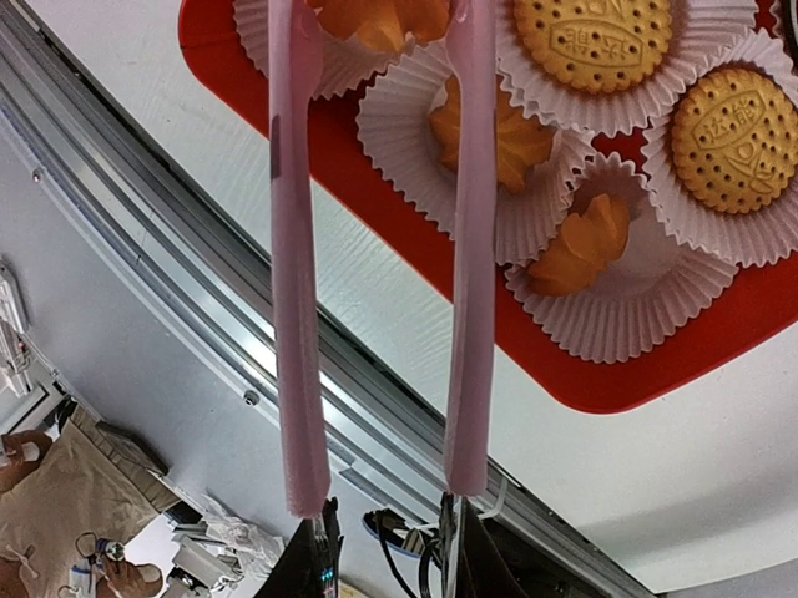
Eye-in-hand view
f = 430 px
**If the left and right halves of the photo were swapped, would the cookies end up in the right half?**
no

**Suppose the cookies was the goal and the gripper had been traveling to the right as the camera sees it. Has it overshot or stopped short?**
stopped short

